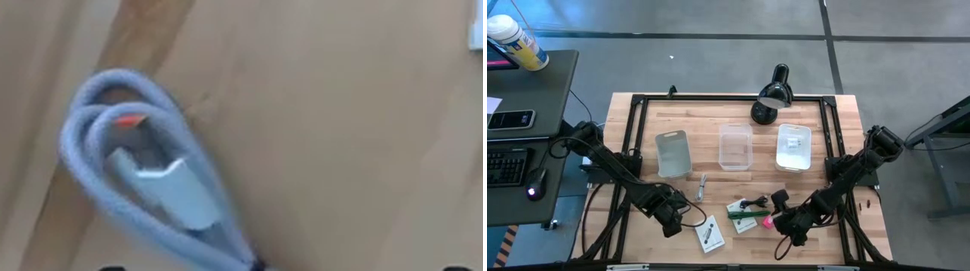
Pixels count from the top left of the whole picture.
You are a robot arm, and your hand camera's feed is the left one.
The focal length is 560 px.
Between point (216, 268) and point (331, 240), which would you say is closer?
point (216, 268)

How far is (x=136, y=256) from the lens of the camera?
0.468 feet

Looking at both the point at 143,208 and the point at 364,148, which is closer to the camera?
the point at 143,208

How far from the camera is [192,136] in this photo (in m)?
0.14

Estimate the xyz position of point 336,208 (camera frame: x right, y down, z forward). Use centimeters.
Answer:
(2.6, 2.0, 14.9)

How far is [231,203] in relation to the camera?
0.14 m

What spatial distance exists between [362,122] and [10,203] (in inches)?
3.64

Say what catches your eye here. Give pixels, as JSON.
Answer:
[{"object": "coiled white cable", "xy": [206, 237]}]

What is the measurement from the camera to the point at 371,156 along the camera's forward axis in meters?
0.15

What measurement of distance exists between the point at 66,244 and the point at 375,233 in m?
0.08

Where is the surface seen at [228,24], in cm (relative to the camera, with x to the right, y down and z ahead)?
(-0.3, -2.7, 14.2)

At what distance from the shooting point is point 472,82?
5.98 inches

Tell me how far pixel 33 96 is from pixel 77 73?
12mm

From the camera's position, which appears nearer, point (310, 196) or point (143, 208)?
point (143, 208)

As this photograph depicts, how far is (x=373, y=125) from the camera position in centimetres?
14.9

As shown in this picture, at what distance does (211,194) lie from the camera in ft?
0.41

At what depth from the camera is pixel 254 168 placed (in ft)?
0.48
